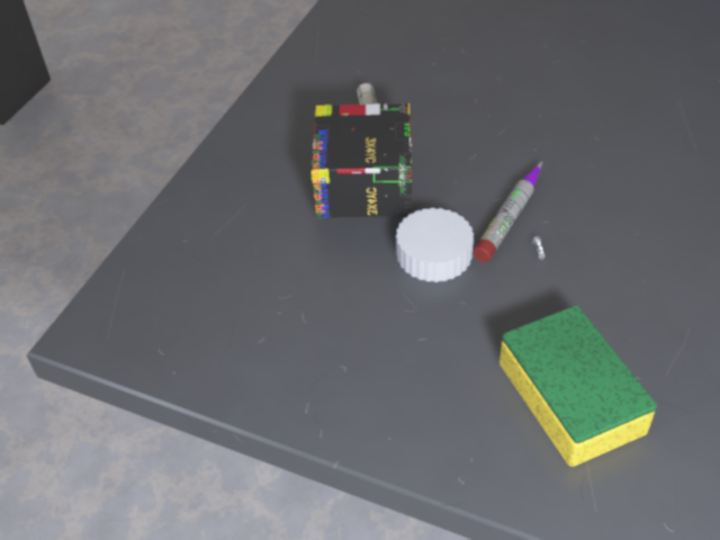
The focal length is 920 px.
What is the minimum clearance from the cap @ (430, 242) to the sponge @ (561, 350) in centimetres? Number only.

7.9

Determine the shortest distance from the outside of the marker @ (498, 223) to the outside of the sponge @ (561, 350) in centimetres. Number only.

7.9

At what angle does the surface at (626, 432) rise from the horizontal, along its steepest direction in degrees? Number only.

90

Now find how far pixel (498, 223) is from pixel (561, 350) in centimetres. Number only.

13.3

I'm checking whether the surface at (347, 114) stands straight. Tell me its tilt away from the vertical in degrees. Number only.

90

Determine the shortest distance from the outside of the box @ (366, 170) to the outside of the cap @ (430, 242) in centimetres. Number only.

1.4

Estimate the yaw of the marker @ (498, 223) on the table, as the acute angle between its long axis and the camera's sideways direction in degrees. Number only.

60

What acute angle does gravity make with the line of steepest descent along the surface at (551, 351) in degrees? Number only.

90

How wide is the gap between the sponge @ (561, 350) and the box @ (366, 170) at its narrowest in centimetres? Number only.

14.8

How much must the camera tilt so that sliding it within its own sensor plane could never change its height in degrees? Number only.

42

